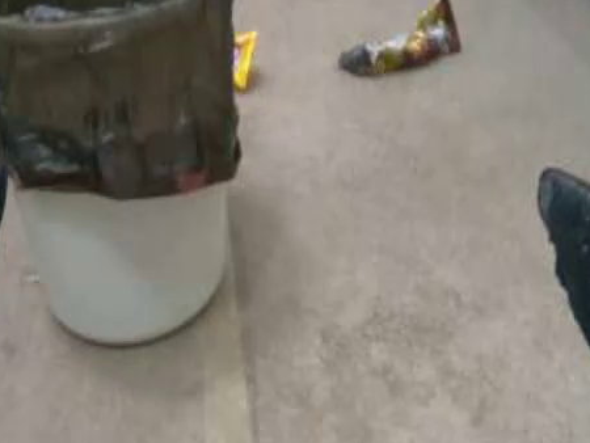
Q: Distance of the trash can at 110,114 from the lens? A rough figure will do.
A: Approx. 47cm
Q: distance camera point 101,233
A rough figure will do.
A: Approx. 52cm
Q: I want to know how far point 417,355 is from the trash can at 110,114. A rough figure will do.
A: Approx. 31cm
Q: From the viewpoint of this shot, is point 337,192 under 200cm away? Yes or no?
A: Yes
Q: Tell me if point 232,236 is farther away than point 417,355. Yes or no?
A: Yes
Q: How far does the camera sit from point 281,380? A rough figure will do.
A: Approx. 57cm
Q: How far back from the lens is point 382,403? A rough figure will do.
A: Approx. 56cm
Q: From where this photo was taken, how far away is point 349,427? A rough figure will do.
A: Approx. 54cm
